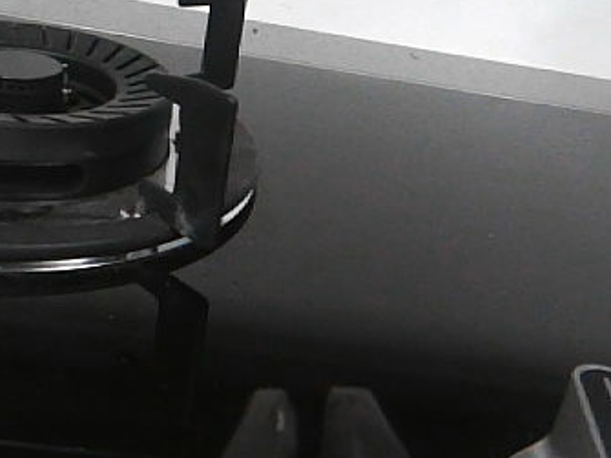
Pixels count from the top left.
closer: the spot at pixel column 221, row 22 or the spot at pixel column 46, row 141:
the spot at pixel column 46, row 141
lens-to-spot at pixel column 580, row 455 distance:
18 cm
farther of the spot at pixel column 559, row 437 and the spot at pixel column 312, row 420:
the spot at pixel column 312, row 420
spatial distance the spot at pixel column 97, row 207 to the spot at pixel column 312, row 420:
11 cm
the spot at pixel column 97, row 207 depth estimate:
29 cm
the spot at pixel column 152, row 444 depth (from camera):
21 cm
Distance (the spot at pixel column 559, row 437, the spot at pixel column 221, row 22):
25 cm
